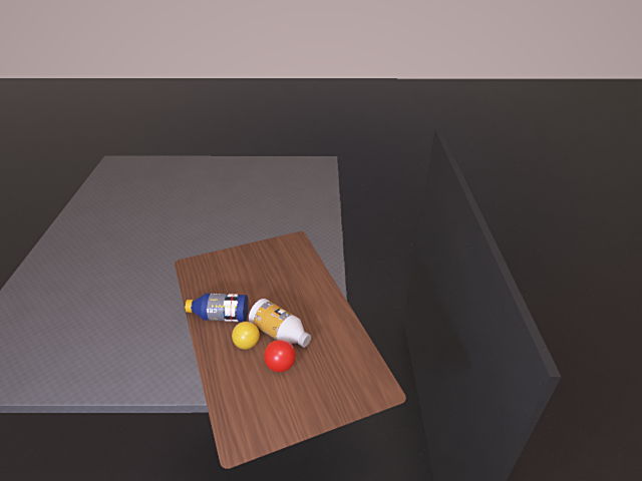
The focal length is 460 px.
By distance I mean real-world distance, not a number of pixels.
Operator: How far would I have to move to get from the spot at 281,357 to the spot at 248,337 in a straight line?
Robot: 9.7 cm
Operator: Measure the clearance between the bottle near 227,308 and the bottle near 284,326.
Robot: 1.5 cm
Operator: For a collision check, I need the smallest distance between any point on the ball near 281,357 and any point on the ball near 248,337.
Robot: 3.6 cm
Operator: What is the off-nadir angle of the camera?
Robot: 52°
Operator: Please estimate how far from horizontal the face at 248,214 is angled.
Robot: 0°
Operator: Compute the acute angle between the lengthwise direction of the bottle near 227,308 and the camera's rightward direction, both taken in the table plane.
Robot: 3°
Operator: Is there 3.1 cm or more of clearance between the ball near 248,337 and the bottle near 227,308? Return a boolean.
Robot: false
